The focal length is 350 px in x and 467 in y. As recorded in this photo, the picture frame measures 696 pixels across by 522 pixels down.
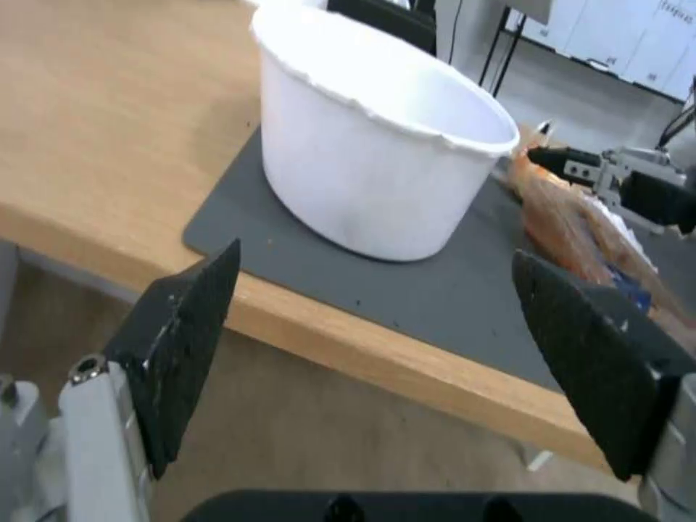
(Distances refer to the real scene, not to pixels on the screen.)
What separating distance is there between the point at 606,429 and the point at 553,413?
0.185m

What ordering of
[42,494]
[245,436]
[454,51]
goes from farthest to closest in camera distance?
[454,51], [245,436], [42,494]

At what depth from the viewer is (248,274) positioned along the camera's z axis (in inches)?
9.50

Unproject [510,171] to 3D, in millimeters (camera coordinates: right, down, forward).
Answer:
(213, -90, 463)

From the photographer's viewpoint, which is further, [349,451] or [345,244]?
[349,451]

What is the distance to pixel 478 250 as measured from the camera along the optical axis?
344 millimetres

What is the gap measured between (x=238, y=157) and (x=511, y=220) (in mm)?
304

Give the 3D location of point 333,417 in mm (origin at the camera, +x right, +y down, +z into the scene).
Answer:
(-48, 368, 1115)

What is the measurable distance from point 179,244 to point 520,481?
50.97 inches

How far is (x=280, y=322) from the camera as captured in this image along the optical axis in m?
0.236

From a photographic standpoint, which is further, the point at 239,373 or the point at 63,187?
the point at 239,373

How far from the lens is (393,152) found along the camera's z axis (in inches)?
8.93

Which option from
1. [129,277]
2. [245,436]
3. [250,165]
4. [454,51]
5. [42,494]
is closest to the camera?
[42,494]

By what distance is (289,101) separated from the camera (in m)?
0.238

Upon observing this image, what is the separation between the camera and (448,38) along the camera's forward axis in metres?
2.722

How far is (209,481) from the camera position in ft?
2.988

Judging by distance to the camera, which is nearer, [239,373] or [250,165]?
[250,165]

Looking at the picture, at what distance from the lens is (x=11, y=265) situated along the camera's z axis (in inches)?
40.37

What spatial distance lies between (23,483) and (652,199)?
39.9cm

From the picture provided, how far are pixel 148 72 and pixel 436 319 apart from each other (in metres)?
0.364

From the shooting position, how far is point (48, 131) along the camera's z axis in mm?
272

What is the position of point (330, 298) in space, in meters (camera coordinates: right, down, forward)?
(-0.012, 0.019, 0.247)

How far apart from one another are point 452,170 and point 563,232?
0.615 ft
